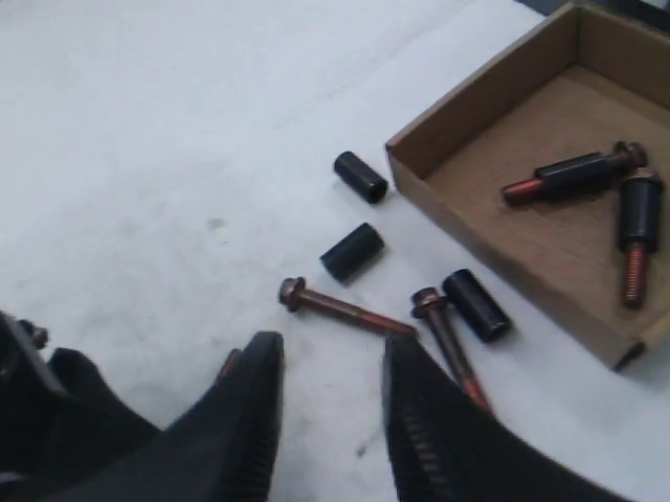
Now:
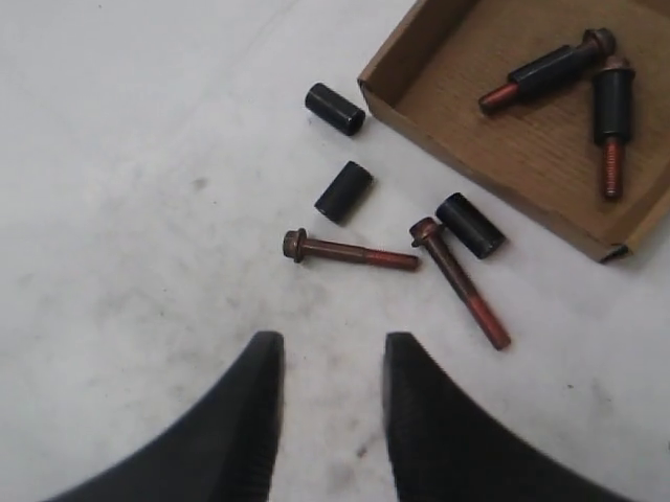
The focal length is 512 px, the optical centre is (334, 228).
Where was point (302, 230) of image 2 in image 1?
[301, 279]
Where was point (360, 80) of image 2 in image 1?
[388, 145]
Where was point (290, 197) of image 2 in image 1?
[300, 249]
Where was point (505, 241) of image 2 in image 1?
[510, 327]
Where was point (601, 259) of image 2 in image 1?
[615, 365]
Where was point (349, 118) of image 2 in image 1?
[371, 184]
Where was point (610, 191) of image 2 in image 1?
[631, 297]
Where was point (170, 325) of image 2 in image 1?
[145, 354]
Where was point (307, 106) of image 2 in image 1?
[334, 170]
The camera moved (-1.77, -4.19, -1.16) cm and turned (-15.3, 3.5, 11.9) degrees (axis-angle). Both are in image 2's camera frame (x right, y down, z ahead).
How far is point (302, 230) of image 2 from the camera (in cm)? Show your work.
Match in image 1: (301, 279)
Lens distortion: small
Corrected for the turn = (301, 279) rotated by (15.3, -3.5, -11.9) degrees = (266, 151)
Disparity in y = 151 - 230 = -79 px
Pixels from centre = 151 - 228 = -77 px
Depth = (focal length × move down - pixels from centre × move ahead) / disparity = (512 × (-4.19) - (-77) × (-1.16)) / (-79) = (-2145.28 - 89.32) / (-79) = -2234.6 / (-79) = 28.3 cm
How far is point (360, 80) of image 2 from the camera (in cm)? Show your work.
Match in image 1: (388, 145)
Lens distortion: small
Corrected for the turn = (388, 145) rotated by (15.3, -3.5, -11.9) degrees = (325, -11)
Disparity in y = -11 - 80 = -91 px
Pixels from centre = -11 - 228 = -239 px
Depth = (focal length × move down - pixels from centre × move ahead) / disparity = (512 × (-4.19) - (-239) × (-1.16)) / (-91) = (-2145.28 - 277.24) / (-91) = -2422.52 / (-91) = 26.6 cm
